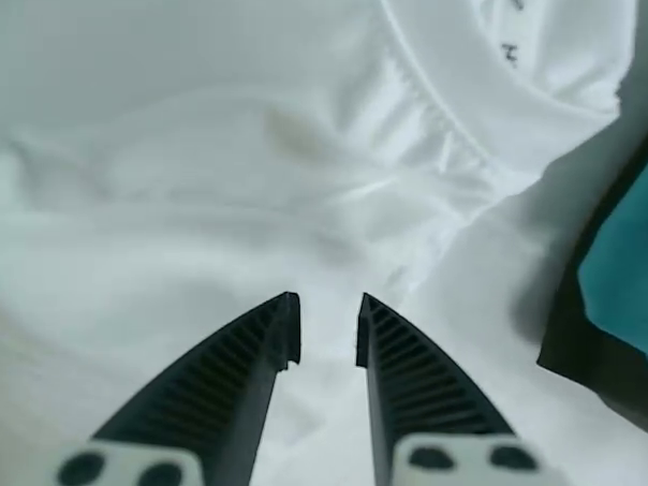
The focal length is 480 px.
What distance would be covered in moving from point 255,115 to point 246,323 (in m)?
0.064

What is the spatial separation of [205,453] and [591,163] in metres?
0.143

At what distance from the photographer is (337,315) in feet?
0.534

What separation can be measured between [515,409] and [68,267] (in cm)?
16.0

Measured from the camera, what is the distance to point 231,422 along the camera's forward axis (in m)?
0.087

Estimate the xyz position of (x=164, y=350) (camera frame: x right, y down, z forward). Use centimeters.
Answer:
(-5.3, 3.6, 16.2)

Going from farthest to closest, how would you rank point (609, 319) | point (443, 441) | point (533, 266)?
point (533, 266) > point (609, 319) > point (443, 441)

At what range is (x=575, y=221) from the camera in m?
0.159

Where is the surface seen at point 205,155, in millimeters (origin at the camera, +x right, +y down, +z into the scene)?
(-36, -27, 147)

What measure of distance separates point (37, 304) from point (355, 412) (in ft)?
0.365

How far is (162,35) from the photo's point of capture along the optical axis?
139mm

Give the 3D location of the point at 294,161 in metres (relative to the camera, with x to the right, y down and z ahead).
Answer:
(-0.009, -0.025, 0.149)

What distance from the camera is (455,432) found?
83 mm

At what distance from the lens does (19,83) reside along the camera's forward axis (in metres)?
0.139

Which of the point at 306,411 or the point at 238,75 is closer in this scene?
the point at 238,75

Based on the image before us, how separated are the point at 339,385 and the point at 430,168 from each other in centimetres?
8.0

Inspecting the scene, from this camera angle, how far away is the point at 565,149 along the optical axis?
0.504 feet

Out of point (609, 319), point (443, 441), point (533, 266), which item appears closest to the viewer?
point (443, 441)

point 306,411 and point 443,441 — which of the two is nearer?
point 443,441

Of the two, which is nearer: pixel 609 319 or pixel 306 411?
pixel 609 319

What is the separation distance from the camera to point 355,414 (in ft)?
0.564

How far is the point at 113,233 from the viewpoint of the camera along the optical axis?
0.151m
